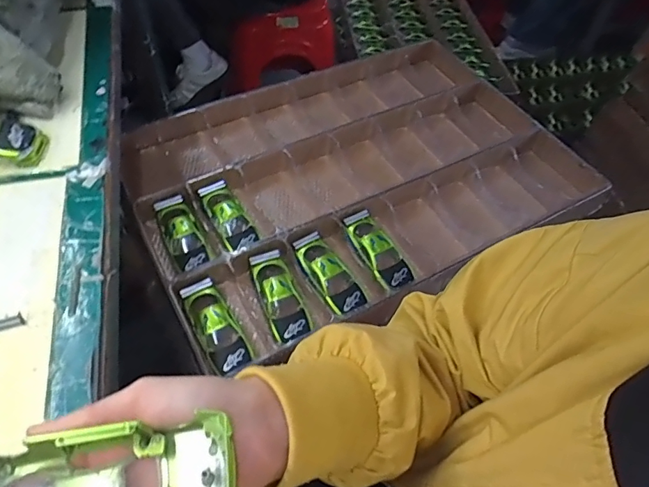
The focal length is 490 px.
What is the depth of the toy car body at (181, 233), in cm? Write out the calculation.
Edges: (164, 198), (195, 268)
Physical span: about 10.8 cm
Apparent span = sqrt((195 - 164)^2 + (268 - 198)^2) = 77 px
Distance = focal length * physical span / apparent span = 490 * 10.8 / 77 = 68.7 cm
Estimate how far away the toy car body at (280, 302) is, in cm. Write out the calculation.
Edges: (263, 253), (296, 339)
Physical span: about 12.1 cm
Apparent span = sqrt((296 - 263)^2 + (339 - 253)^2) = 92 px
Distance = focal length * physical span / apparent span = 490 * 12.1 / 92 = 64.4 cm
